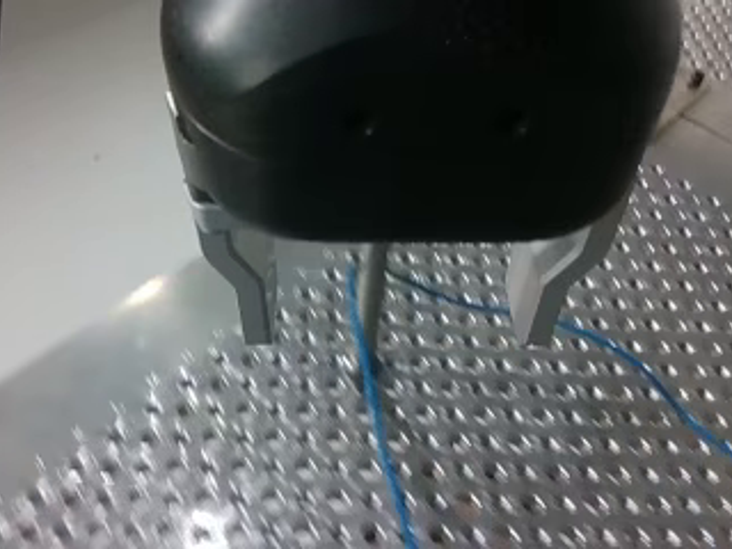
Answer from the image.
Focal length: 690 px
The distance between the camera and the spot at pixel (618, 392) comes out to 35 cm.
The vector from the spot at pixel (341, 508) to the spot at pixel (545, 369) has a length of 13 cm.
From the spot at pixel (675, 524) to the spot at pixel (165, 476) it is 22 cm.
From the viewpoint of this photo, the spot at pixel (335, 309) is 37 cm away.
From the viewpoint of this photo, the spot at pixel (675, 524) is 31 cm away.
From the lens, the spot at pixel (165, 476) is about 30 cm away.
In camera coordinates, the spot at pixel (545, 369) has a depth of 35 cm.
